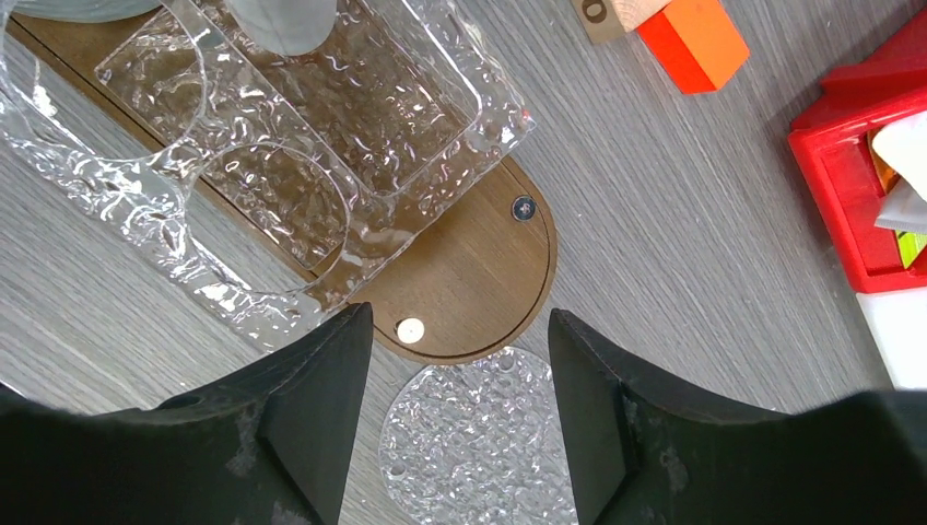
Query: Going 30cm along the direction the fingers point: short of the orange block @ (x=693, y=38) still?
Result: no
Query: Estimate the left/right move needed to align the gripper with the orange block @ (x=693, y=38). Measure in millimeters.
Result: right by 110mm
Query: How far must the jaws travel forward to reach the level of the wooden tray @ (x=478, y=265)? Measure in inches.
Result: 2.3in
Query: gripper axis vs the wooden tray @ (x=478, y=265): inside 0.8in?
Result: no
